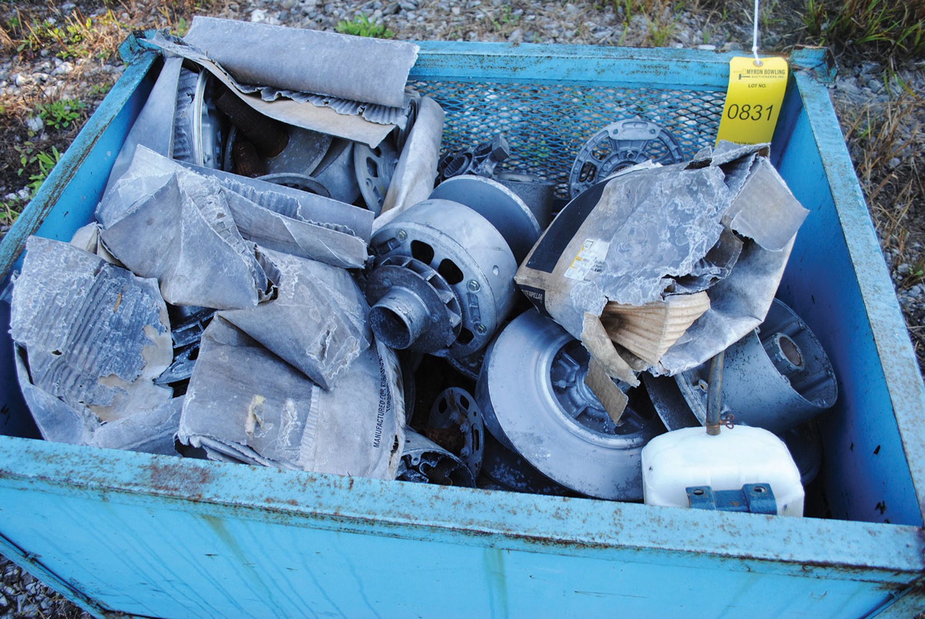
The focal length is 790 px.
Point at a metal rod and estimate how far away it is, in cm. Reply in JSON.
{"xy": [715, 394], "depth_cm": 79.7}
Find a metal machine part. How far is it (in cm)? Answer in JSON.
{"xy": [561, 412], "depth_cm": 89.1}
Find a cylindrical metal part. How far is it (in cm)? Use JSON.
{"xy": [769, 375], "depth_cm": 82.4}
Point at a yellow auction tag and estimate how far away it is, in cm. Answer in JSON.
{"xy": [753, 100], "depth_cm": 105.9}
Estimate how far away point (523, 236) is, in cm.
101.7
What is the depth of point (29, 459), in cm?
70.9
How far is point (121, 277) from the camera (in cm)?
88.3
